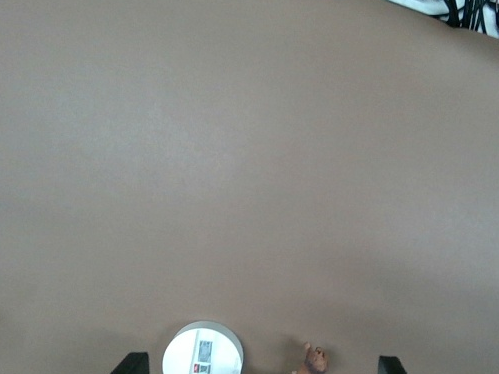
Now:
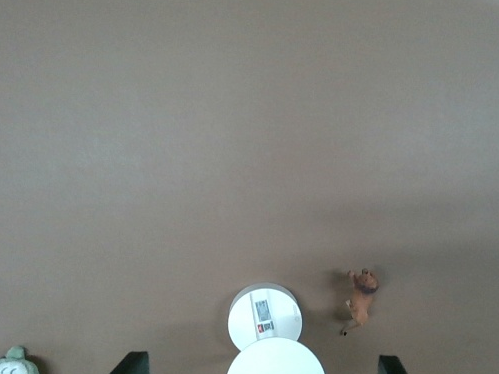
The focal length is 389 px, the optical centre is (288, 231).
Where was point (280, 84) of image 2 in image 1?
[301, 138]
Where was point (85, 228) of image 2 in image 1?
[64, 208]
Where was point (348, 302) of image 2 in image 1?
[294, 373]
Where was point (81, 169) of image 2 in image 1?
[82, 151]
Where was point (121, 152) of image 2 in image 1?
[126, 149]
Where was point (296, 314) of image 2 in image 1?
[236, 367]
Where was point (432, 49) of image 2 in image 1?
[461, 155]
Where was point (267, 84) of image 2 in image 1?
[289, 133]
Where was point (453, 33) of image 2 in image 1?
[486, 147]
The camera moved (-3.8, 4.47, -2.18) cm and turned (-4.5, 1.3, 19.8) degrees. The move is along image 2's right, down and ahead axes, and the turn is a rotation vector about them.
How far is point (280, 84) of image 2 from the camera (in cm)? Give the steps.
Match in image 1: (301, 138)
Lens distortion: small
With the camera's turn undone = (301, 138) rotated by (4.5, -1.3, -19.8) degrees = (254, 108)
Disparity in x = 254 − 280 = -26 px
Pixels from centre = 254 − 288 = -34 px
Depth = (focal length × move right − pixels from centre × move ahead) ÷ disparity = (389 × (-3.8) − (-34) × (-2.18)) ÷ (-26) = (-1478.2 − 74.12) ÷ (-26) = -1552.32 ÷ (-26) = 59.7 cm
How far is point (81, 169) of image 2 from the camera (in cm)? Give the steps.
Match in image 1: (82, 151)
Lens distortion: small
With the camera's turn undone = (82, 151) rotated by (4.5, -1.3, -19.8) degrees = (47, 197)
Disparity in x = 47 − 81 = -34 px
Pixels from centre = 47 − 288 = -241 px
Depth = (focal length × move right − pixels from centre × move ahead) ÷ disparity = (389 × (-3.8) − (-241) × (-2.18)) ÷ (-34) = (-1478.2 − 525.38) ÷ (-34) = -2003.58 ÷ (-34) = 58.9 cm
